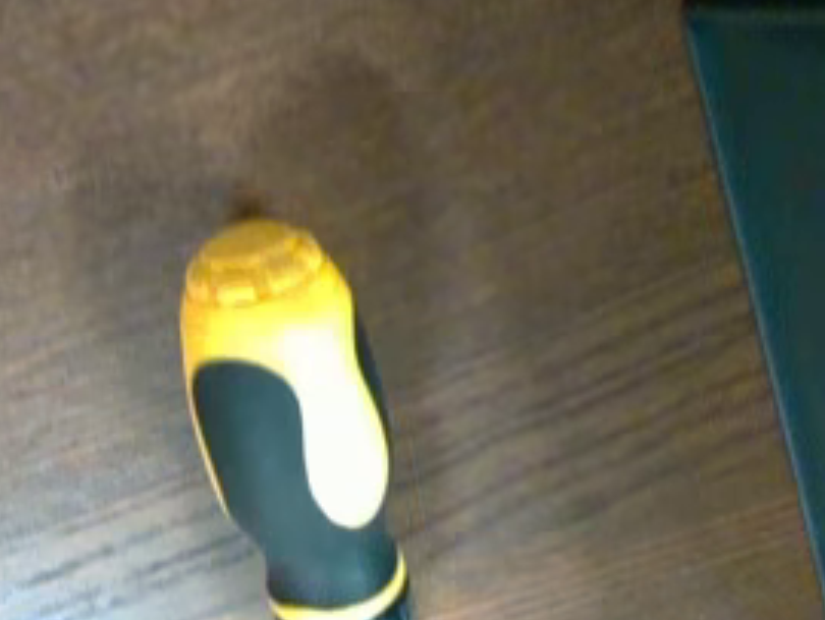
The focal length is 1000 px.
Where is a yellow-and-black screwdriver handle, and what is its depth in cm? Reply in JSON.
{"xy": [288, 407], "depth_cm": 14.5}
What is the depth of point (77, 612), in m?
0.191
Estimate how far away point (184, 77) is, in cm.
15.9
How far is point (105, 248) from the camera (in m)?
0.168
